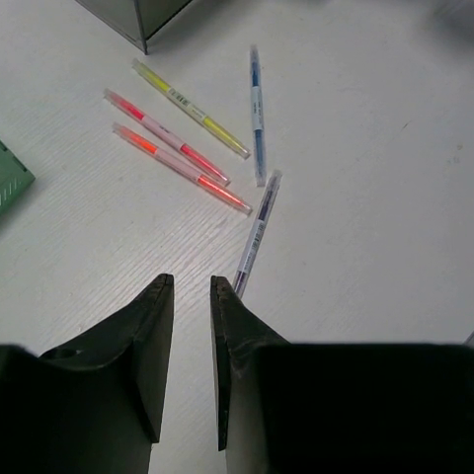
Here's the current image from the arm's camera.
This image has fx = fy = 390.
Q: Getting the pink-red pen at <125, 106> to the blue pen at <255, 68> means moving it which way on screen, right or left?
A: right
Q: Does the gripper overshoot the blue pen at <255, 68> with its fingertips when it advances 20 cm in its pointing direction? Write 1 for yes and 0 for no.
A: 0
